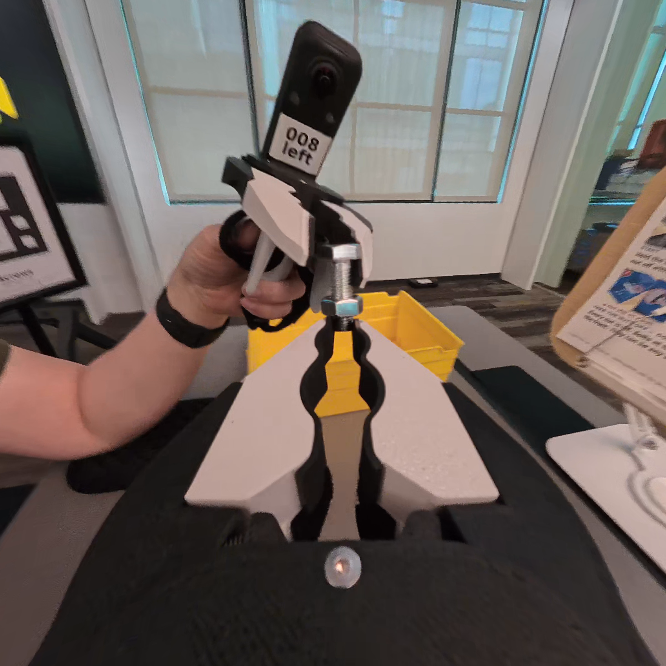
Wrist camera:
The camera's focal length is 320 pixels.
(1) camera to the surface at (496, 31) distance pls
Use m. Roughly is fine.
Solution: The range from the camera to the surface at (496, 31) is 2.51 m.
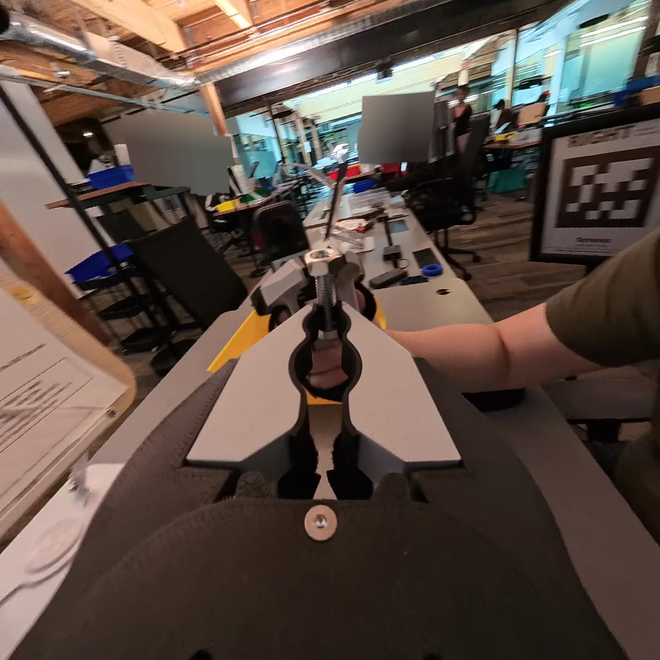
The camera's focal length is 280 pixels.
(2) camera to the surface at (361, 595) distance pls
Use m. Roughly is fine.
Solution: The range from the camera to the surface at (361, 595) is 0.04 m.
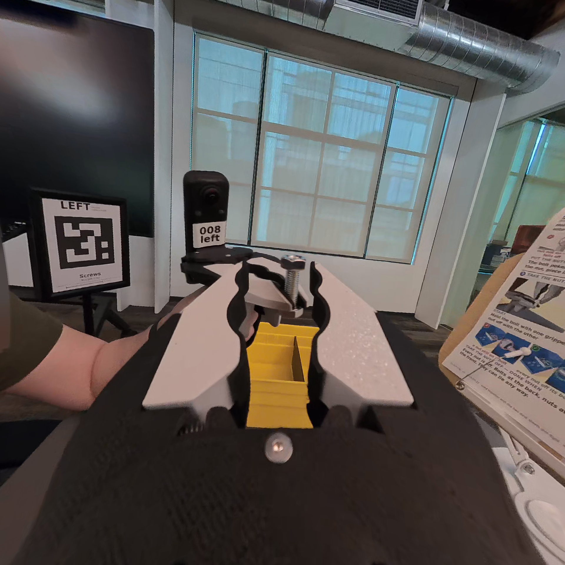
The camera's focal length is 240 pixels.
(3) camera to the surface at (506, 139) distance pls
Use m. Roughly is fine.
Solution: The range from the camera to the surface at (506, 139) is 2.66 m.
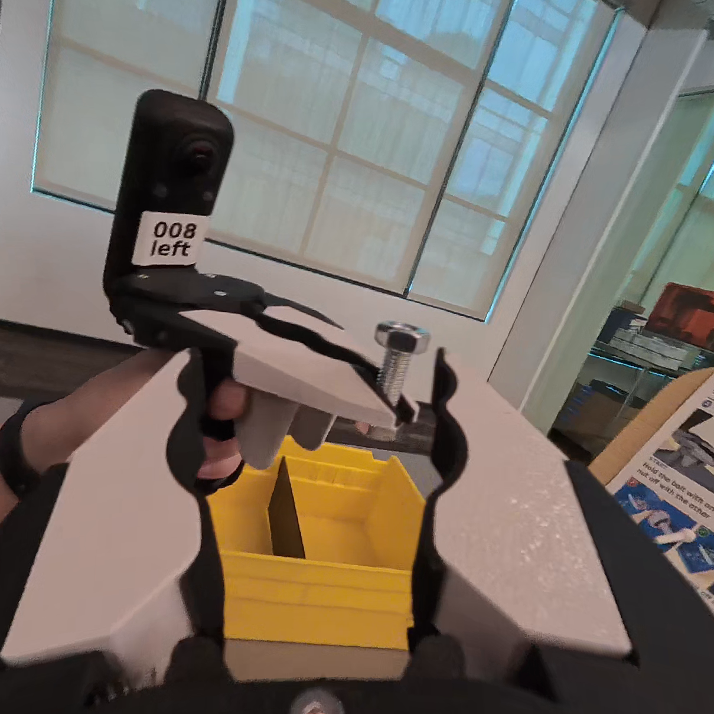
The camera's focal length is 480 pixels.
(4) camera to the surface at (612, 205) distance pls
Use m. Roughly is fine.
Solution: The range from the camera to the surface at (612, 205) is 3.18 m.
